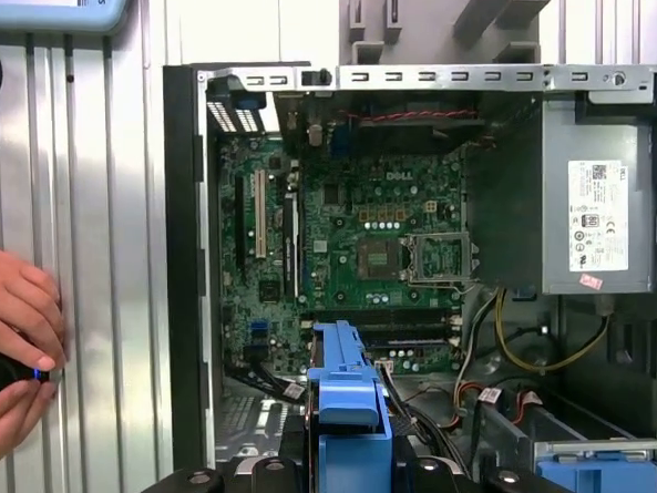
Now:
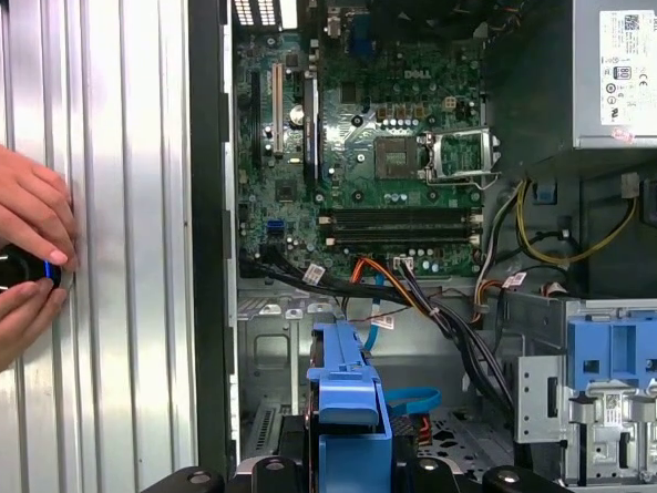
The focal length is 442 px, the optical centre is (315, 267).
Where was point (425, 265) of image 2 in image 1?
[406, 365]
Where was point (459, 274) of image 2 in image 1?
[439, 371]
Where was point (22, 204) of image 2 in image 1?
[10, 312]
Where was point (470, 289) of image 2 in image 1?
[450, 385]
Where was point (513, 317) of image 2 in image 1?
[488, 433]
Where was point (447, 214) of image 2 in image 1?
[427, 314]
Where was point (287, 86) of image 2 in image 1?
[270, 190]
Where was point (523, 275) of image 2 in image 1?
[498, 392]
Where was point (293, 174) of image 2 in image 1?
[276, 275]
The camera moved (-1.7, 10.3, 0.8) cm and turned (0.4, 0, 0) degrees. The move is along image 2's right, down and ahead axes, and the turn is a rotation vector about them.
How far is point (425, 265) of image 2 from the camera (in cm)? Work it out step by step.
In image 1: (406, 365)
Lens distortion: small
Corrected for the turn = (406, 365) rotated by (-0.4, 0, 0) degrees = (406, 368)
Shift in y = 368 − 265 = 103 px
Pixels from centre = 368 − 267 = 101 px
Depth = (focal length × move down − pixels from centre × move ahead) ÷ shift = (442 × 10.3 − 101 × 0.8) ÷ 103 = (4552.6 − 80.8) ÷ 103 = 4471.8 ÷ 103 = 43.4 cm
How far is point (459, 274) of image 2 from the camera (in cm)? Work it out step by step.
In image 1: (439, 371)
Lens distortion: small
Corrected for the turn = (439, 371) rotated by (-0.4, 0, 0) degrees = (439, 374)
Shift in y = 374 − 274 = 100 px
Pixels from centre = 374 − 267 = 107 px
Depth = (focal length × move down − pixels from centre × move ahead) ÷ shift = (442 × 10.3 − 107 × 0.8) ÷ 100 = (4552.6 − 85.6) ÷ 100 = 4467 ÷ 100 = 44.7 cm
